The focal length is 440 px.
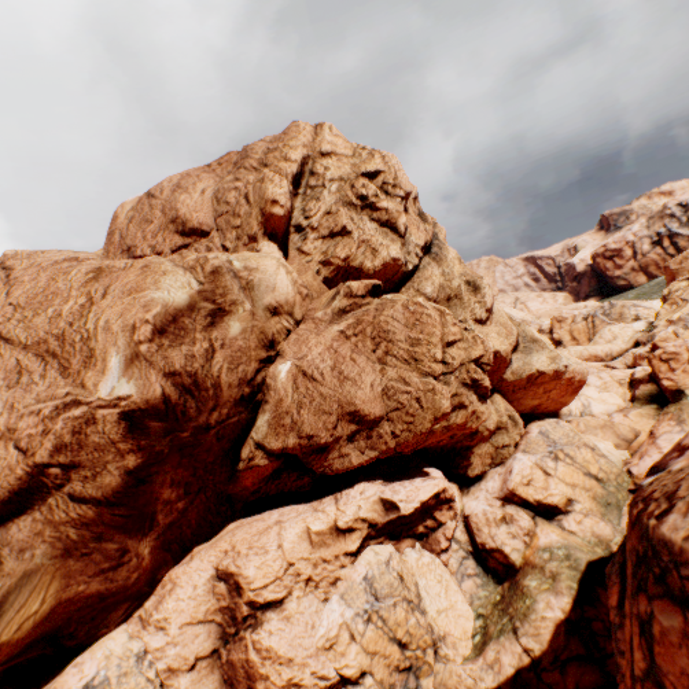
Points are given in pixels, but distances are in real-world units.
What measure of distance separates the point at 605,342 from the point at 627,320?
696 inches

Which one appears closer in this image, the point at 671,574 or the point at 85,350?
the point at 671,574

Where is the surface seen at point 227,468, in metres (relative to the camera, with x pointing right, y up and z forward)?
(-5.94, -6.37, 22.79)

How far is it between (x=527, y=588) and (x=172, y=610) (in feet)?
55.5

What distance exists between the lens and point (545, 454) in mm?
26440

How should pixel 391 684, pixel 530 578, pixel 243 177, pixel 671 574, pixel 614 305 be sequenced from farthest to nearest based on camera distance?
1. pixel 614 305
2. pixel 243 177
3. pixel 530 578
4. pixel 391 684
5. pixel 671 574

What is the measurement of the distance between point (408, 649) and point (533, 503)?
10610 mm

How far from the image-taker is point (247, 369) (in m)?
21.4

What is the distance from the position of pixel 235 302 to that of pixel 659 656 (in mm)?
19147

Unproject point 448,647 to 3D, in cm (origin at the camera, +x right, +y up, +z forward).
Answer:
(538, -1564, 2194)

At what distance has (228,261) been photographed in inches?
853

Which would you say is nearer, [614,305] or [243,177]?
[243,177]

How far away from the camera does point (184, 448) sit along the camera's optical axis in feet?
62.4

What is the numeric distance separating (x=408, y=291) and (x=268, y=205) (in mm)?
10170

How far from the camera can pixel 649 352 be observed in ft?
126

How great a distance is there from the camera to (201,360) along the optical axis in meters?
19.0

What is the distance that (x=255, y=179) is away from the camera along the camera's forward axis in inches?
1066

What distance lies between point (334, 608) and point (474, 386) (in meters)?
13.8

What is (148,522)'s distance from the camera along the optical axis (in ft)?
60.8

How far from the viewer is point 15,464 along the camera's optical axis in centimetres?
1471

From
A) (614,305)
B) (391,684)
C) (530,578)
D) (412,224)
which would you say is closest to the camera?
(391,684)

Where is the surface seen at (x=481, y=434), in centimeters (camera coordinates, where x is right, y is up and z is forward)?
(898, -588, 2803)

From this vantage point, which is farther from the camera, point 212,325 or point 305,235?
point 305,235
